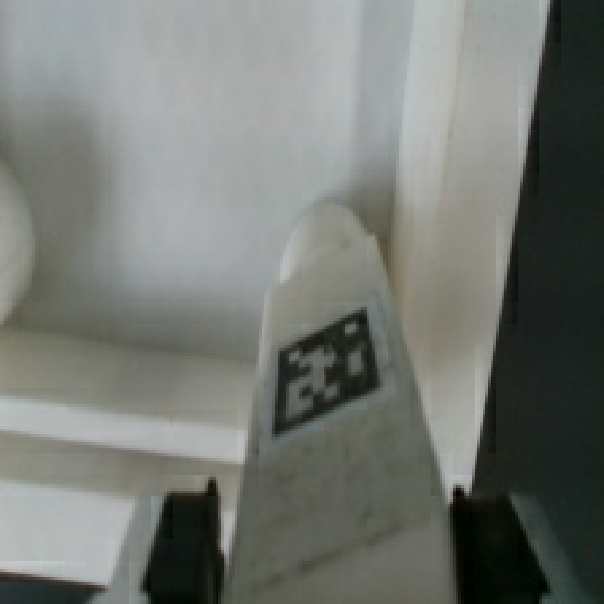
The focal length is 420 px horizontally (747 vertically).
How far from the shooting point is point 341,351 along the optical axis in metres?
0.088

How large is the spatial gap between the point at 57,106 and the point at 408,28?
0.112 meters

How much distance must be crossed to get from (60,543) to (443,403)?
12.4 cm

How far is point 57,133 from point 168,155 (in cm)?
3.5

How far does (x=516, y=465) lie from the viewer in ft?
0.539

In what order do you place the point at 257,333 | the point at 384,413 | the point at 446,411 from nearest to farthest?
the point at 384,413 → the point at 446,411 → the point at 257,333

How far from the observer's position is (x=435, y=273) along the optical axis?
0.119m

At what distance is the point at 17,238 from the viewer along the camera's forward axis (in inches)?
5.45

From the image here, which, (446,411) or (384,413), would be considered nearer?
(384,413)

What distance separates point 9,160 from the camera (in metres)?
0.140

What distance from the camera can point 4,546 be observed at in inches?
5.43

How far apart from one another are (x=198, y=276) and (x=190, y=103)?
0.108ft

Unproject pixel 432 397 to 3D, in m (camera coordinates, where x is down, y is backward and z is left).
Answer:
(0.017, -0.127, -0.038)

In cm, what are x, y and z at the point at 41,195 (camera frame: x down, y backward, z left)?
(-1.9, -14.2, 8.8)

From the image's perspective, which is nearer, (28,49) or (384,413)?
(384,413)

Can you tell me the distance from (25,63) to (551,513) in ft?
0.684

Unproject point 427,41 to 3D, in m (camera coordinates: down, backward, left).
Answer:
(-0.039, -0.115, -0.033)

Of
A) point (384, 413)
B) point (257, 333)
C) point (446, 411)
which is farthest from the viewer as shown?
point (257, 333)

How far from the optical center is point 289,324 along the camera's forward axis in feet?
0.330

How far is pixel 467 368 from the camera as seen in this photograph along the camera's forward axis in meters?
0.125

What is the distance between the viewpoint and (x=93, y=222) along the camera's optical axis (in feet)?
0.473

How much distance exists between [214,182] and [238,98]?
0.018 metres

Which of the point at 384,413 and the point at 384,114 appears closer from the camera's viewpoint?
the point at 384,413
